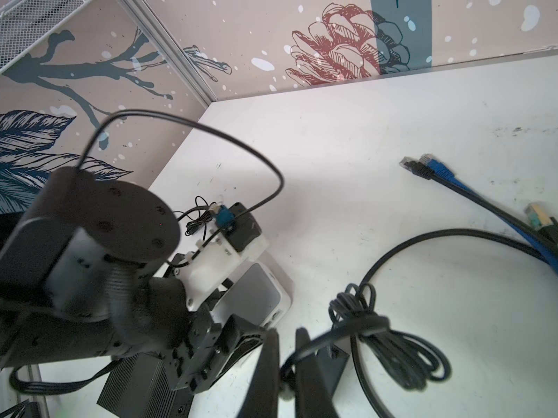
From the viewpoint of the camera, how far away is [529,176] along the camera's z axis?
228mm

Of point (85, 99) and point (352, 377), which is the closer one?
point (352, 377)

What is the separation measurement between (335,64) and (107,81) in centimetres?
55.9

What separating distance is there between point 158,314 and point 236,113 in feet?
1.73

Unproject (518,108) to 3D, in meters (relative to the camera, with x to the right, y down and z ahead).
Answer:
(0.283, -0.111, 0.266)

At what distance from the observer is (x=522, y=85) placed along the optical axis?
278mm

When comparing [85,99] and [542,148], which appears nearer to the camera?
[542,148]

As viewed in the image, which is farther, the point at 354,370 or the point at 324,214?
the point at 324,214

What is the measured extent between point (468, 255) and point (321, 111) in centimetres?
32.8

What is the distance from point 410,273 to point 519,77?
0.28m

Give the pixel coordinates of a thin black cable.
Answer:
(318, 340)

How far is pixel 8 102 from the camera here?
49.0 cm

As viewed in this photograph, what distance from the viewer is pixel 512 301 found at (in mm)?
191

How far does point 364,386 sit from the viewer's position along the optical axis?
209 millimetres

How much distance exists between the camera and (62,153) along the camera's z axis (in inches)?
22.11

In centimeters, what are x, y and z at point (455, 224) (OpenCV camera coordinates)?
(18.6, 1.5, 24.0)

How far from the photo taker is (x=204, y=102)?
78.2 cm

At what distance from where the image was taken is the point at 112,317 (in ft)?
0.50
